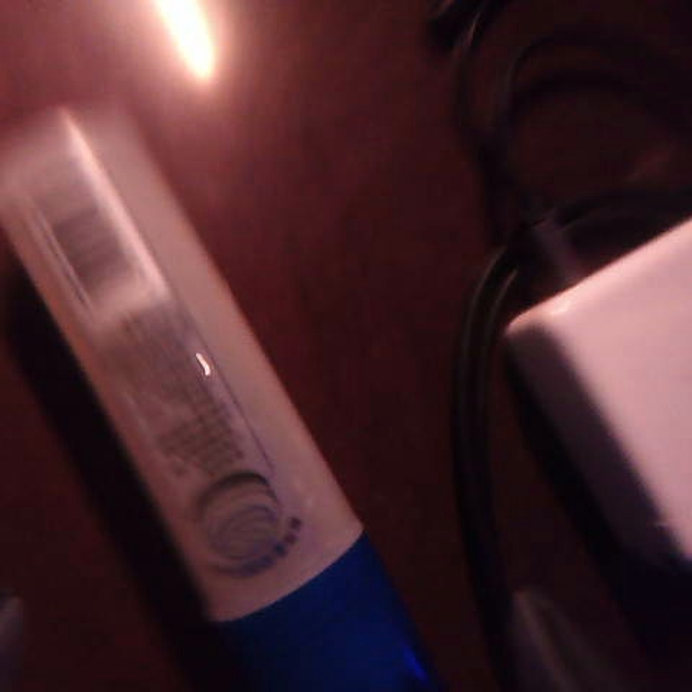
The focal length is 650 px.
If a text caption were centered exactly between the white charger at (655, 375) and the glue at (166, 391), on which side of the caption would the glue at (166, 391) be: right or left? left
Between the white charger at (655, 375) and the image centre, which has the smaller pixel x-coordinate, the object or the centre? the centre
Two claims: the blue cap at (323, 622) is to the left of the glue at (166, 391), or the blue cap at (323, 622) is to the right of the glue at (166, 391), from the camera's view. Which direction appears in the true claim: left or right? right
